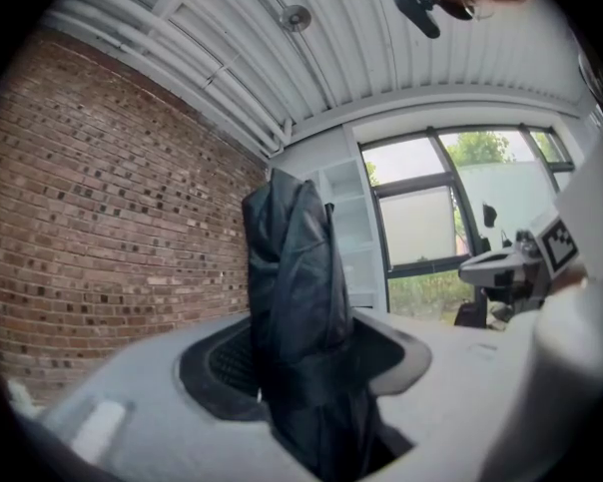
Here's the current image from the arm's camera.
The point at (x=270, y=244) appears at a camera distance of 8 centimeters.
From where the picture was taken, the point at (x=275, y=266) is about 8 centimeters away.
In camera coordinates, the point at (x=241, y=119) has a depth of 101 centimeters.
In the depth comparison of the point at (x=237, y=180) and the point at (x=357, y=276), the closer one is the point at (x=357, y=276).
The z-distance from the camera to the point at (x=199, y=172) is 93 centimeters.
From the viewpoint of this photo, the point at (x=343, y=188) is 114 centimeters away.
